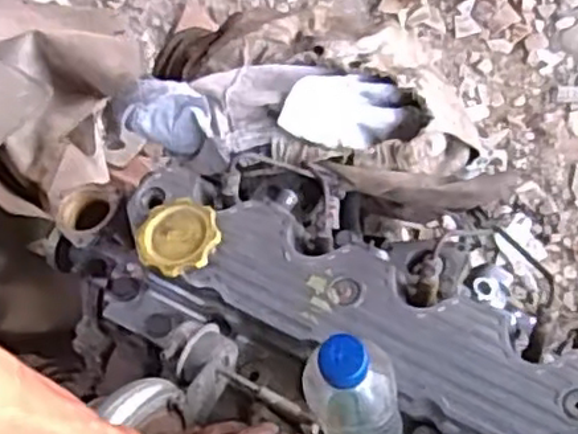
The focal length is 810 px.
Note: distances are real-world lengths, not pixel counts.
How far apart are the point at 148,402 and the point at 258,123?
1.061 ft

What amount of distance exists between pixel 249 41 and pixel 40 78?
561 mm

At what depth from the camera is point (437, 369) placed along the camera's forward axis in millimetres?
658

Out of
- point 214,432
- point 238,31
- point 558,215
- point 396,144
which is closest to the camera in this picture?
point 214,432

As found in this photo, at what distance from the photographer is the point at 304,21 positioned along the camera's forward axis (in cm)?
92.1

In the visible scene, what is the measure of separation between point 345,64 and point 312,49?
1.60 inches

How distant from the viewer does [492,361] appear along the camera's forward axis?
0.654 m

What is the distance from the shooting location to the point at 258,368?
2.485ft

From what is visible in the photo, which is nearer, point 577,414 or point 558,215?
point 577,414

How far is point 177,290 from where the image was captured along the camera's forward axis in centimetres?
78.1

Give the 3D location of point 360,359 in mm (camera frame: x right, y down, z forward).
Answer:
(45, 90, 509)

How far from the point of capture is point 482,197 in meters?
0.856

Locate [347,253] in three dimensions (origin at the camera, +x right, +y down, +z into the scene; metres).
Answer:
(0.053, 0.033, 0.734)

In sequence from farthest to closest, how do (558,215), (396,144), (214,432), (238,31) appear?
(558,215) → (238,31) → (396,144) → (214,432)

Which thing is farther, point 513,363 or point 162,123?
point 162,123

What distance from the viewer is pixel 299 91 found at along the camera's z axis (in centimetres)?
83.5

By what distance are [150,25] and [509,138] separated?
2.394ft

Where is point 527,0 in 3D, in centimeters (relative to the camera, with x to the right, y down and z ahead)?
(45.9, -41.8, 152.2)

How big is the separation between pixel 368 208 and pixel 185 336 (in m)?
0.385

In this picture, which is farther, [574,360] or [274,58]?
[274,58]

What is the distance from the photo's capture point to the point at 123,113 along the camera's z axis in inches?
34.97

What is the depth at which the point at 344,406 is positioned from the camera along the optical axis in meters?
0.535

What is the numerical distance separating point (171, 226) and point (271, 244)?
0.095m
